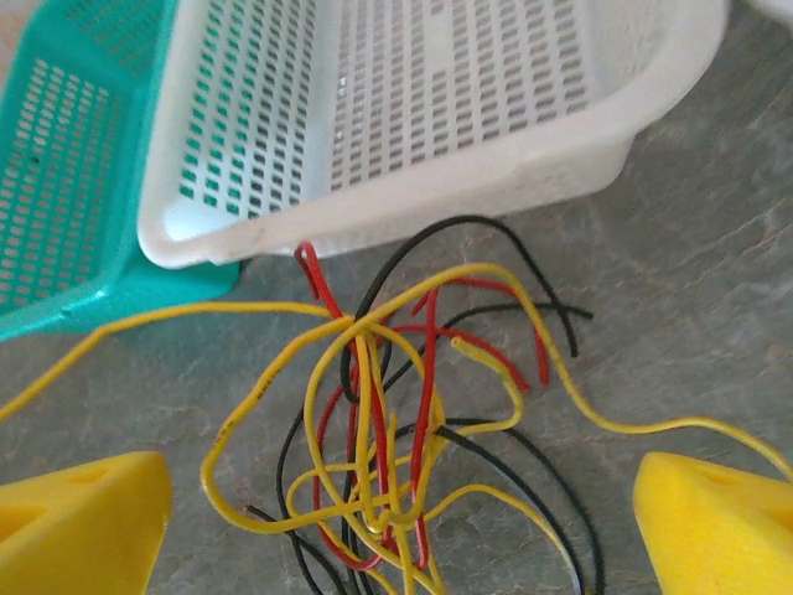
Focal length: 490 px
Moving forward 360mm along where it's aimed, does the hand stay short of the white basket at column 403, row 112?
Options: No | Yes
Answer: No
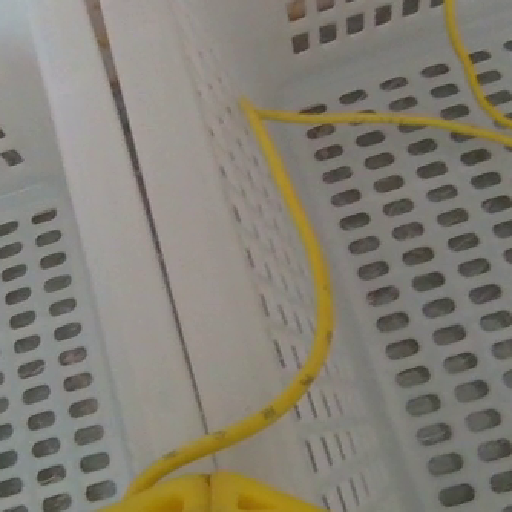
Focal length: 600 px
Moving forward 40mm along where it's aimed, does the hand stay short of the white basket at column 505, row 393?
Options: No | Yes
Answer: Yes
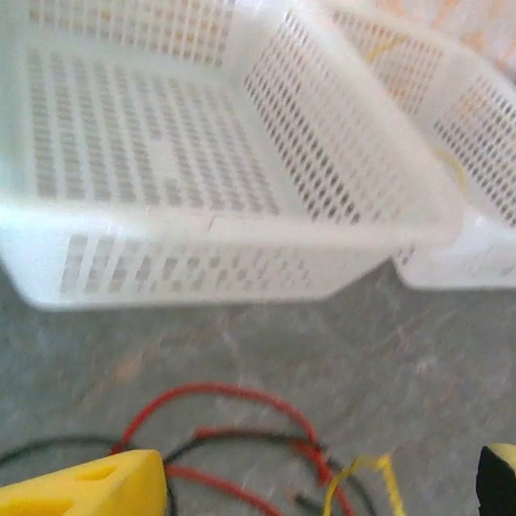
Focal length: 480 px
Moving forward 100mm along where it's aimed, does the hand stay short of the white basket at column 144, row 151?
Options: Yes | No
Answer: Yes
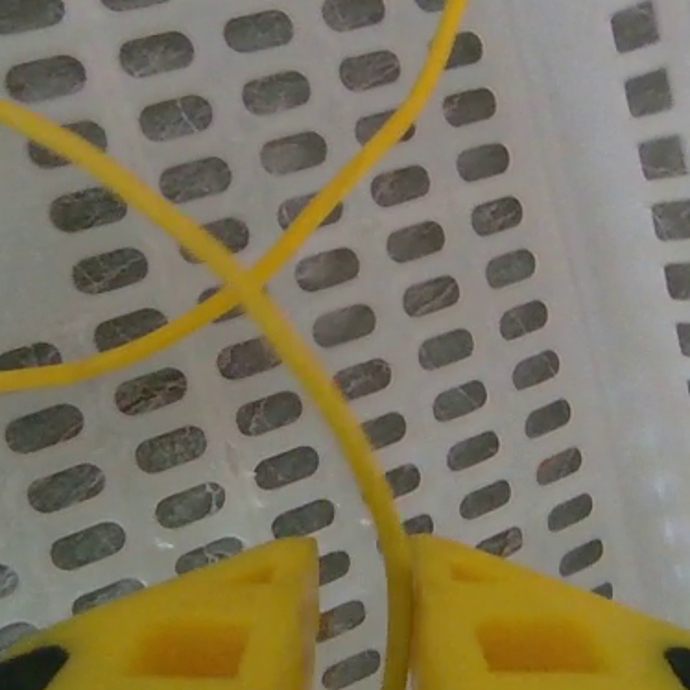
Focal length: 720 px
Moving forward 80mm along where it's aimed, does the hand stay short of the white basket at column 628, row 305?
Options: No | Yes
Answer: No
